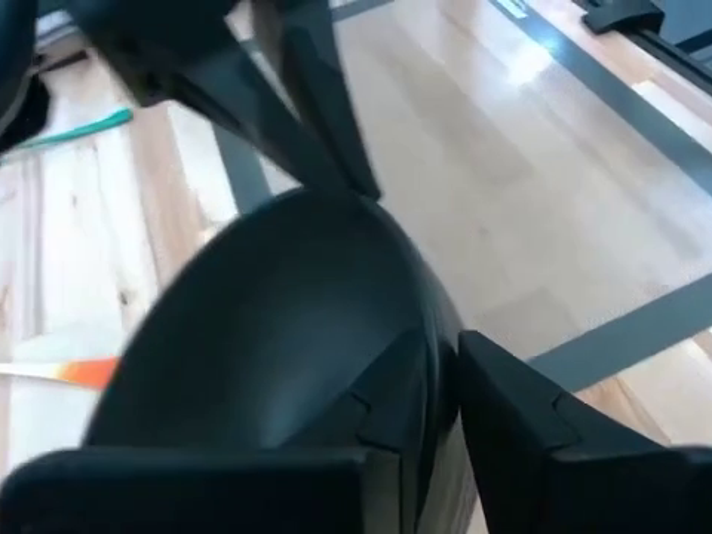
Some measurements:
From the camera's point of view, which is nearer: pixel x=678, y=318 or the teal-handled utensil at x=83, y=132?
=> pixel x=678, y=318
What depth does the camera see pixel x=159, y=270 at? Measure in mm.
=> 338 mm
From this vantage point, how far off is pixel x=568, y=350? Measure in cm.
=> 24.7 cm
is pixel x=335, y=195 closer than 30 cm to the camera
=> yep
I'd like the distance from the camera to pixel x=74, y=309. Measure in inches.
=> 13.1 in
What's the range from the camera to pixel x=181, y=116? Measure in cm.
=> 43.6 cm
